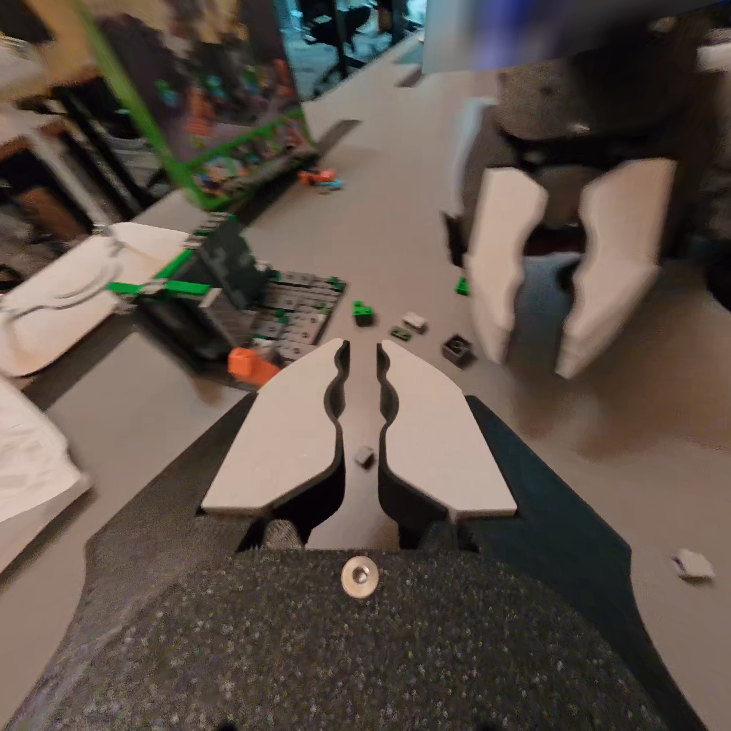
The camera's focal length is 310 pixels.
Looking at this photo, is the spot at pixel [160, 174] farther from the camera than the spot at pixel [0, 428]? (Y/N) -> Y
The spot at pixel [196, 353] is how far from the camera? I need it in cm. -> 24.5 cm
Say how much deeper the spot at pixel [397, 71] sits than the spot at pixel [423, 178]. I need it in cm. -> 29.7 cm
